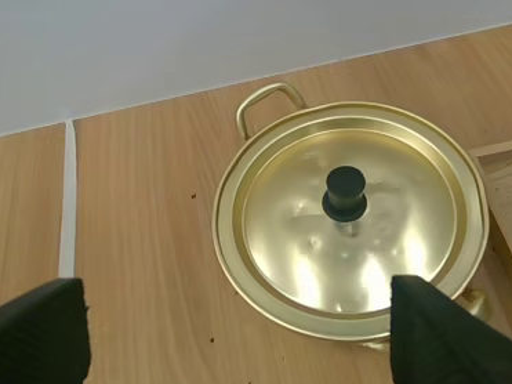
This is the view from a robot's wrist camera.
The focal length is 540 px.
Q: Please work out how wide the pot is.
A: Around 169 mm
Q: Camera distance of the pot?
A: Around 327 mm
